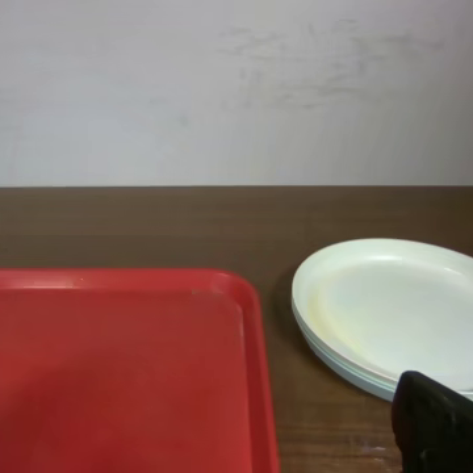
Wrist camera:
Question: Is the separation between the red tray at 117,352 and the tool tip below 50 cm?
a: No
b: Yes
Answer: b

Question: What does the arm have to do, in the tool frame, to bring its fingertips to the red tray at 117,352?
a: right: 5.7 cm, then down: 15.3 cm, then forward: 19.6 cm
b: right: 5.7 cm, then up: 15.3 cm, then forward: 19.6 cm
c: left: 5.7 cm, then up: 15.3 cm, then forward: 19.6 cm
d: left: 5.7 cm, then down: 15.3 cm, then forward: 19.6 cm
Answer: d

